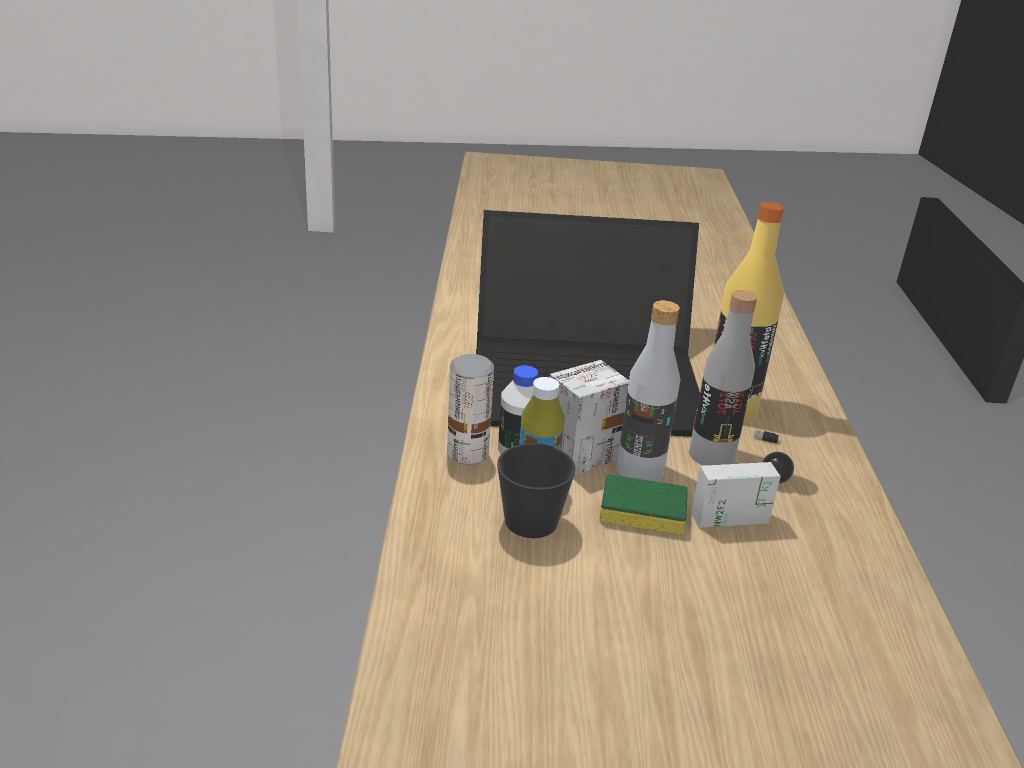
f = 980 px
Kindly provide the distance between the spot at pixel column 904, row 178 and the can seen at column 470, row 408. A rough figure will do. 3.9 meters
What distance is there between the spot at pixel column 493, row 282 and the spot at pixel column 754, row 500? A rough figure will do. 0.5 meters
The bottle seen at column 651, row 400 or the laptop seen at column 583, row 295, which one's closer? the bottle
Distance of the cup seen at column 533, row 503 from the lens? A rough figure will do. 1.1 meters
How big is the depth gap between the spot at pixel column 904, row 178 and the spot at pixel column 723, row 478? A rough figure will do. 3.3 meters
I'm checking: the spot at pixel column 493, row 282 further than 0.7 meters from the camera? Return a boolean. true
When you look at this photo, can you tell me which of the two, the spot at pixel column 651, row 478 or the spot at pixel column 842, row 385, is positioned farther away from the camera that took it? the spot at pixel column 842, row 385
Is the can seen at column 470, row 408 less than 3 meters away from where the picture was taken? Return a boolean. true
